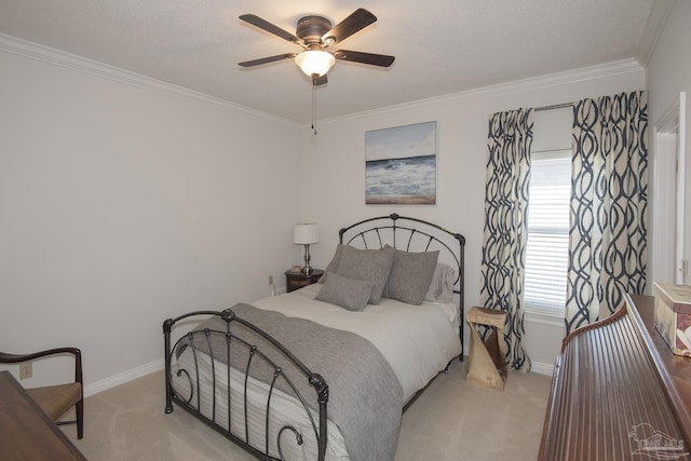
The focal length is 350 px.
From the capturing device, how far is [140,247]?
311cm

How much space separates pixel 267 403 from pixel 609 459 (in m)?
1.57

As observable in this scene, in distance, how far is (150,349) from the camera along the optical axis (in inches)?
127

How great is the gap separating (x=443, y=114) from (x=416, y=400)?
269cm

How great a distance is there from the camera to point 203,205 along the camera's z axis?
3.59m

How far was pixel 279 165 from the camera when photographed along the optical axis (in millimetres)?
4449

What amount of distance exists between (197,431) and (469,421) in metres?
1.90

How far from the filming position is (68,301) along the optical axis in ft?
8.86

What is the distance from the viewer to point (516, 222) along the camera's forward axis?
309 cm

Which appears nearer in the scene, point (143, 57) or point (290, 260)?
point (143, 57)

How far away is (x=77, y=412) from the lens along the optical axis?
2240 mm

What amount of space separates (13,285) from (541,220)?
4.19 meters

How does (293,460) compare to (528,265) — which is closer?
(293,460)

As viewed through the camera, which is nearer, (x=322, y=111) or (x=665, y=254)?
(x=665, y=254)

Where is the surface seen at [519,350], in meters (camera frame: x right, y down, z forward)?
(1.57, 1.08, 3.11)

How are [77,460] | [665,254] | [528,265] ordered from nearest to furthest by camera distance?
[77,460] < [665,254] < [528,265]

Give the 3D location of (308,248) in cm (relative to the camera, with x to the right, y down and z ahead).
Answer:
(-48, 24, 449)

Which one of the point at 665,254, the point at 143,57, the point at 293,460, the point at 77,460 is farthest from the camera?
the point at 143,57

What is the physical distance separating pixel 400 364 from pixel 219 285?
2331 mm

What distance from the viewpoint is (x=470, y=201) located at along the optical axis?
3.44 metres

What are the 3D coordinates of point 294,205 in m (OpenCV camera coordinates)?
(-0.70, -0.34, 4.70)

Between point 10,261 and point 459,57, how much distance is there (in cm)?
356

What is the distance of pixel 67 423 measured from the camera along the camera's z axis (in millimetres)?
2305
